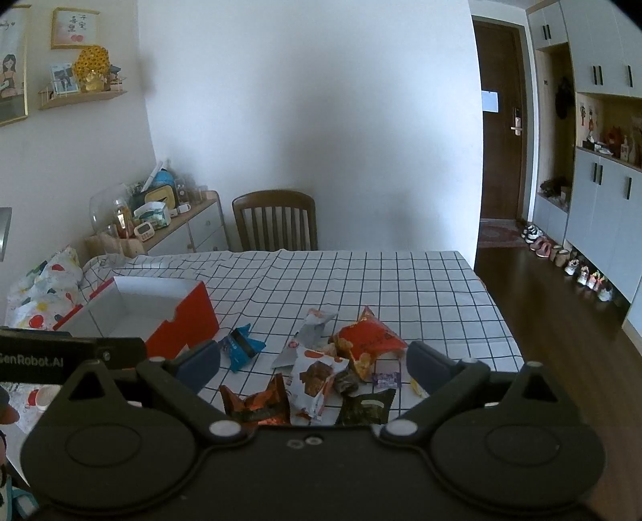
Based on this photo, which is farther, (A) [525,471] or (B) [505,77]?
(B) [505,77]

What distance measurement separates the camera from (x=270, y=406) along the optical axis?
1.057 ft

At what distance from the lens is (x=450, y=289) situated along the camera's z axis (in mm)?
573

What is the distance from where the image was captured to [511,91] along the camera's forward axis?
2025 millimetres

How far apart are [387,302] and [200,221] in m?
1.012

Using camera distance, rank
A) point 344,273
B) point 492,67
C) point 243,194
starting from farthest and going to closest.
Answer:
point 492,67 → point 243,194 → point 344,273

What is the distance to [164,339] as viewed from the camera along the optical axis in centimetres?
39.6

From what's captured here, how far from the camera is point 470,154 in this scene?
1121mm

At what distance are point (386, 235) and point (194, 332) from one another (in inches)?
43.69

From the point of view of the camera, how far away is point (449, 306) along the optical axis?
0.524m

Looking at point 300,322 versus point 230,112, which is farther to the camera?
point 230,112

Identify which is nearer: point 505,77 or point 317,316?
point 317,316

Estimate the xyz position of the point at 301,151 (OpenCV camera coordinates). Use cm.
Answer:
(-5.9, -54.0, 126.6)

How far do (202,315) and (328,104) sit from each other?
1.053m

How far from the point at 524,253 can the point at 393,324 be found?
235.5 cm

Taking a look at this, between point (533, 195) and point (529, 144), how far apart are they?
0.527 meters

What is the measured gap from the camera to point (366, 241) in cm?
143.1

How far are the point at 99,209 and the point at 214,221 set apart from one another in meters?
0.589

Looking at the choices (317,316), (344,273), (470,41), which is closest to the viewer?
(317,316)

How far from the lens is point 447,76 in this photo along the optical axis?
96.6 centimetres

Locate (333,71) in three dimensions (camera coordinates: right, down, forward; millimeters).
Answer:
(82, -849, 1054)

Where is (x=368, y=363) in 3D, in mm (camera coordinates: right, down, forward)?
(76, 130, 406)

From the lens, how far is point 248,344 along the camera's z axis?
1.494 ft
